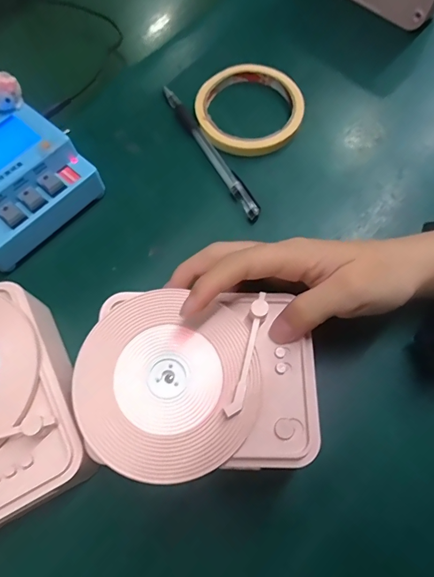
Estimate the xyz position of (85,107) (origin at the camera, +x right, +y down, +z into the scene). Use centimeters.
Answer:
(-12.8, -17.7, 37.4)

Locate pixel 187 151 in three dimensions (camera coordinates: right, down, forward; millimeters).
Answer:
(-25, -115, 324)

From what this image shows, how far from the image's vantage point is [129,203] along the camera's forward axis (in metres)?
0.31

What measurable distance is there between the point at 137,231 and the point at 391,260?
187 millimetres

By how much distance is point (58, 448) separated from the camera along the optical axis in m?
0.20

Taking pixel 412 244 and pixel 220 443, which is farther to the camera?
pixel 412 244

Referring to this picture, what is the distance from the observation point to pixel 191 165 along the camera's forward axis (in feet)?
1.05

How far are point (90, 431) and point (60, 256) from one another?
15.4 cm

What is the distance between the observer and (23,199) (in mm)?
272

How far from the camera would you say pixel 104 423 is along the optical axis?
20.2 cm

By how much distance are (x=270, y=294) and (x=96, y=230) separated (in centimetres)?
15.8

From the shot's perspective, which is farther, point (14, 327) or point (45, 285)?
point (45, 285)

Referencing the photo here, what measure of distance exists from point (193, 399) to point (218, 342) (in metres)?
0.03

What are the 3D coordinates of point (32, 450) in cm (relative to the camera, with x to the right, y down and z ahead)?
(-9.7, 8.6, 20.3)

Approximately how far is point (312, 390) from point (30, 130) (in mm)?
267

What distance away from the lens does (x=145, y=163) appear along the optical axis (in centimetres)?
32.5

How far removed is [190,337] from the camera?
0.723 ft

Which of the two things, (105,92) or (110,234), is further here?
(105,92)

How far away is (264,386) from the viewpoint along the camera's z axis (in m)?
0.22

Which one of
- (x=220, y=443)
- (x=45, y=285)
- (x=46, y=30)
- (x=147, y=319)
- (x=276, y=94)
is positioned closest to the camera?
(x=220, y=443)

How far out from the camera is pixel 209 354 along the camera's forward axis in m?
0.22

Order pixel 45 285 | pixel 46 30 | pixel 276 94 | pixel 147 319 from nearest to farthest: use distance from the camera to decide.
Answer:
pixel 147 319 < pixel 45 285 < pixel 276 94 < pixel 46 30

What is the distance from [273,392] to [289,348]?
2.7 centimetres
